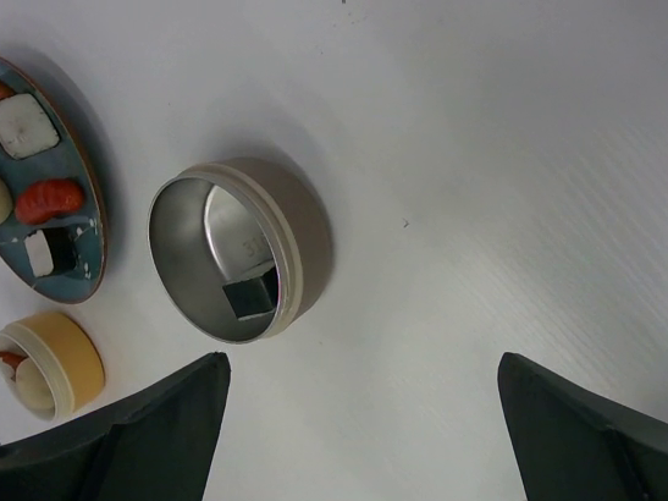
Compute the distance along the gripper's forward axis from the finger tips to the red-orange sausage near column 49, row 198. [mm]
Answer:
232 millimeters ahead.
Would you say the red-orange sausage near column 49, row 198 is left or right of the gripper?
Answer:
Left, that's it.
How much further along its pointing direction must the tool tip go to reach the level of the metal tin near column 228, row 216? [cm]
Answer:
Still 18.4 centimeters.
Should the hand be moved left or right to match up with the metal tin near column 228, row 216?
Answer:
Easy: left.
